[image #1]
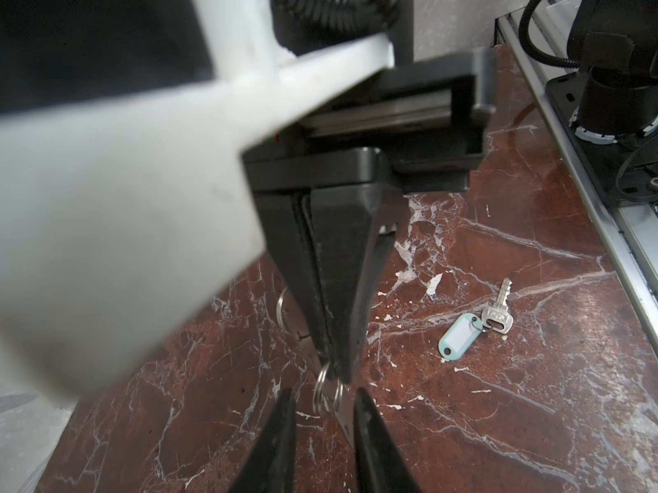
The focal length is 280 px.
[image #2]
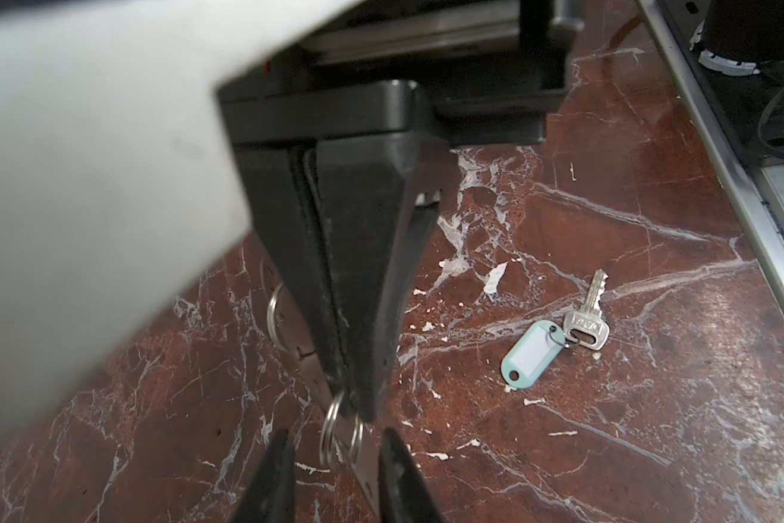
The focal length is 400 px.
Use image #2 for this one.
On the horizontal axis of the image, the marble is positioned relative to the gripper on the right.
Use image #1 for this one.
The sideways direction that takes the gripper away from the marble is left.
